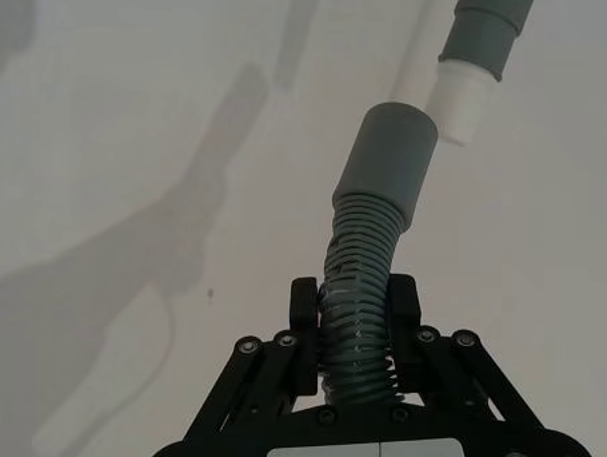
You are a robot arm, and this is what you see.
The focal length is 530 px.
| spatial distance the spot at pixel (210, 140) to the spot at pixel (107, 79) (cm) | 5.8 |
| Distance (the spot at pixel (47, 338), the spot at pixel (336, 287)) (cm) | 11.7 |
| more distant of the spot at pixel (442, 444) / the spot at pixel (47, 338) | spot at pixel (47, 338) |
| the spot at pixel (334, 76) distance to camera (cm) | 31.4 |
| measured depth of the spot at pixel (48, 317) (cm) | 20.1 |
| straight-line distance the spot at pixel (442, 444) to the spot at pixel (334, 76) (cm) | 24.8 |
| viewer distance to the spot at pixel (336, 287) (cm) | 16.1 |
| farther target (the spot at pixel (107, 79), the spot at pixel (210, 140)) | spot at pixel (210, 140) |
